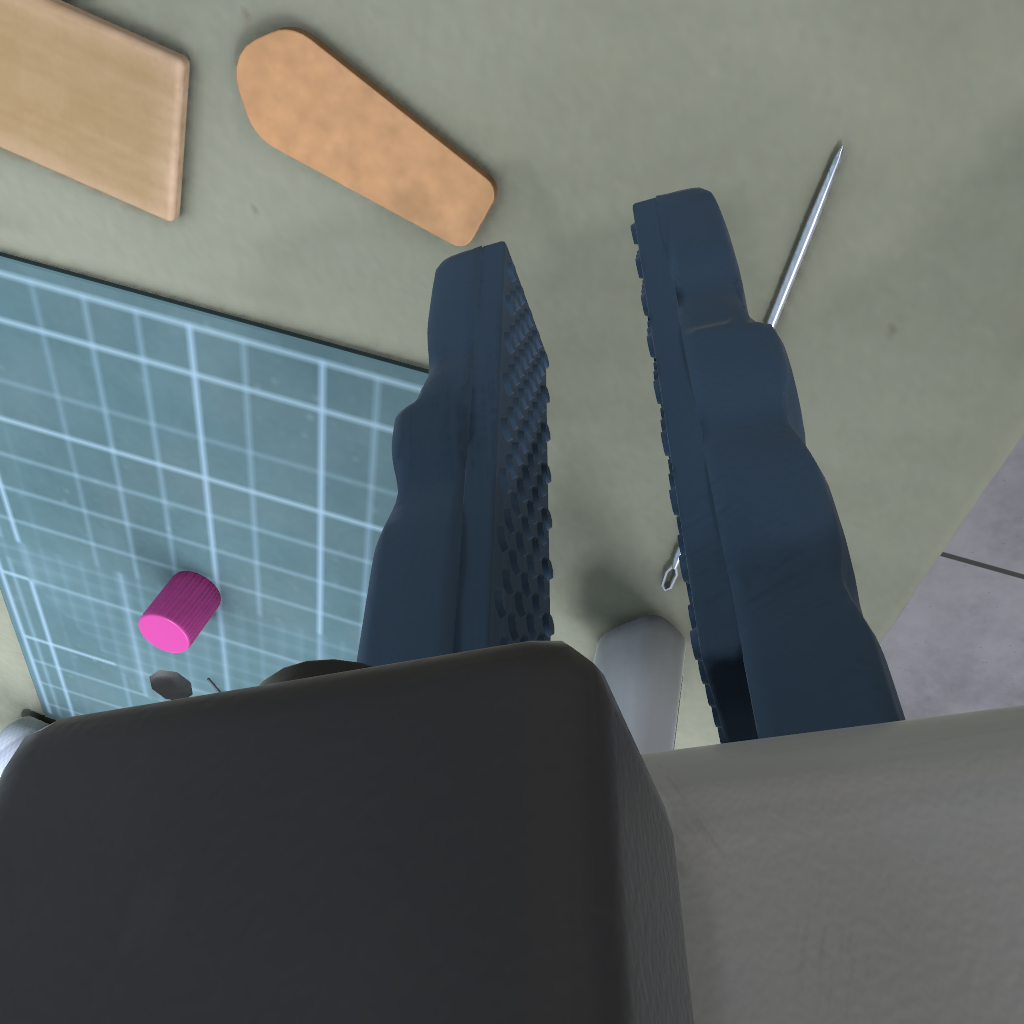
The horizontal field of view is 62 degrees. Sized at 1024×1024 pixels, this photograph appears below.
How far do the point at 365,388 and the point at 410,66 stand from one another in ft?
0.339

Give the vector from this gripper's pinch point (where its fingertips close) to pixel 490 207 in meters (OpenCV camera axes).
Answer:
(-0.009, -0.053, 0.111)

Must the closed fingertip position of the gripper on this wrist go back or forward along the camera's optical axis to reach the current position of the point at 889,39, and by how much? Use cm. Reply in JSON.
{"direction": "forward", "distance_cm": 6.6}

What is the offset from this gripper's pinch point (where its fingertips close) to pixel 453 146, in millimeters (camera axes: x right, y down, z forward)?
(-19, -68, 104)

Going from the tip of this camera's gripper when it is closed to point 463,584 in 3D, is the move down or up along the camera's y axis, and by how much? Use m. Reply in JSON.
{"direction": "down", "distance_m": 0.040}

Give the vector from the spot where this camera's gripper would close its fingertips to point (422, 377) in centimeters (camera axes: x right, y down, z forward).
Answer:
(-3.3, -1.1, 15.2)

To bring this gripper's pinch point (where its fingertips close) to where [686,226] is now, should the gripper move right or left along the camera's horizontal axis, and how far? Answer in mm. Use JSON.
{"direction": "right", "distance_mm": 20}

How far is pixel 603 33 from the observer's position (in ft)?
0.695

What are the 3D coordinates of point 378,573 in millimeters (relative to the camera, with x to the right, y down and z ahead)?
(-14, 6, 88)

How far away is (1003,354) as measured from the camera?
23.7 centimetres

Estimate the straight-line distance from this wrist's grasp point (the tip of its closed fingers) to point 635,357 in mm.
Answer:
138

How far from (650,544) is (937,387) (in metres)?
0.107

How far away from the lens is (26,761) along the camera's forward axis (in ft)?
0.139

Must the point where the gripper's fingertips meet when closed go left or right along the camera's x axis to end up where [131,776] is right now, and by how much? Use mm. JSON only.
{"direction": "left", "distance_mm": 21}

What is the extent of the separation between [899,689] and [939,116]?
1.262 meters

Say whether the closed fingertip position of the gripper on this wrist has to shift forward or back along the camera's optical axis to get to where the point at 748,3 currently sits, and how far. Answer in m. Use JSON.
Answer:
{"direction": "forward", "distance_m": 0.068}

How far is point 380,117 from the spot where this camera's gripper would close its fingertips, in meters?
0.131

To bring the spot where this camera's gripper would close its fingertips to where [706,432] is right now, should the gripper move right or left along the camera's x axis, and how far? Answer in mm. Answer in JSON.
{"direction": "right", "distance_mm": 17}

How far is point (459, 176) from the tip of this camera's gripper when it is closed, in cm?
12.3

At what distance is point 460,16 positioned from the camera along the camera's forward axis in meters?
0.217
